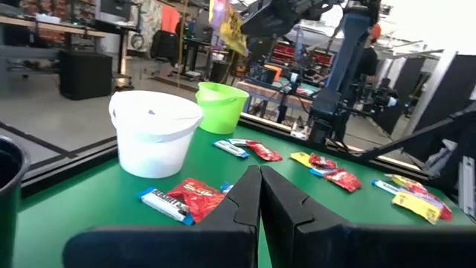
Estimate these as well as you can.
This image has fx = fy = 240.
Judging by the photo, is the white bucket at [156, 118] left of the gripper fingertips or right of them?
Left
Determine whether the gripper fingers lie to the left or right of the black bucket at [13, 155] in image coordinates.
Right
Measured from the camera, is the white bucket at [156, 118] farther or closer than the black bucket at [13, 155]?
Farther
